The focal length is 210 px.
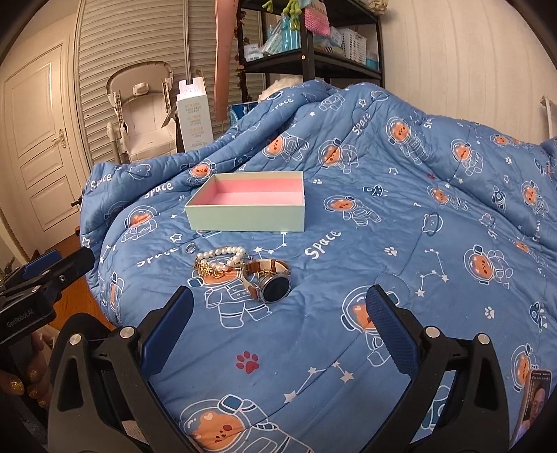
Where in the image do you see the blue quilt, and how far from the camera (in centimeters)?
(383,244), 30.0 centimeters

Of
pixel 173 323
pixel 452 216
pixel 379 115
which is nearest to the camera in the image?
pixel 173 323

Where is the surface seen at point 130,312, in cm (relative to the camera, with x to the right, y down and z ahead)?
(-18.5, 11.1, 20.6)

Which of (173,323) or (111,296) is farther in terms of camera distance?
(111,296)

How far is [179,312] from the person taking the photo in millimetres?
89

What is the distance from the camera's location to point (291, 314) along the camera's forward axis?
21.3 cm

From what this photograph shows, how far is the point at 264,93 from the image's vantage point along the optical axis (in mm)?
834

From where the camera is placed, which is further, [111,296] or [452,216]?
[452,216]

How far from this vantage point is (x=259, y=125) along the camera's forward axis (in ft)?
1.70

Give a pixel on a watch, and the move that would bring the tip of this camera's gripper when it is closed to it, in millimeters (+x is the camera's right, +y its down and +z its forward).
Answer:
[270, 282], offset (-9, 25, 96)

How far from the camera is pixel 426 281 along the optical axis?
232 millimetres

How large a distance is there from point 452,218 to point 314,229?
0.892 ft

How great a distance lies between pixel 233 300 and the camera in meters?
0.23

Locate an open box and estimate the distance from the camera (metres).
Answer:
[245, 214], 0.331 metres

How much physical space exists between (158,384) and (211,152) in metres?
0.54

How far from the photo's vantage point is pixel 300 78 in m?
0.80

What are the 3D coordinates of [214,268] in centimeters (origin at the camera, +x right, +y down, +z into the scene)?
(-8.4, 5.8, 27.3)

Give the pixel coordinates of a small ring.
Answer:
(190,248)

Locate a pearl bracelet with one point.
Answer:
[223, 261]

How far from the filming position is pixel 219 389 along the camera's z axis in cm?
14.0

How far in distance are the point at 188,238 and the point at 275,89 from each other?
0.78m

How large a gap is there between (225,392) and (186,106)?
790 mm
